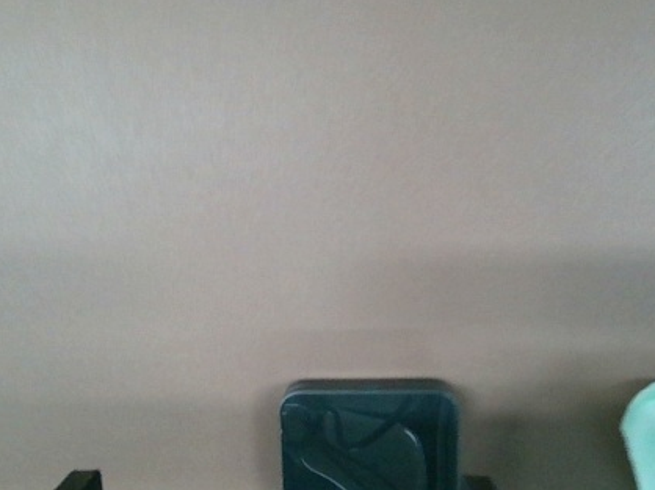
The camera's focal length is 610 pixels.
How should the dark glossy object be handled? Grip it gently by its sides so its shiny surface doesn't get scratched.
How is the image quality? Dim, grainy and slightly blurry.
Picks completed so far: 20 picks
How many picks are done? So far, 20 picks have been completed.
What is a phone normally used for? It is normally used for calling, messaging and going online.
how far apart pixel (436, 187) and the phone at pixel (370, 476)
[metres] Digits only. 0.119
Could you work out the distance between pixel (392, 306) and pixel (190, 202) in metres? Digits only. 0.094
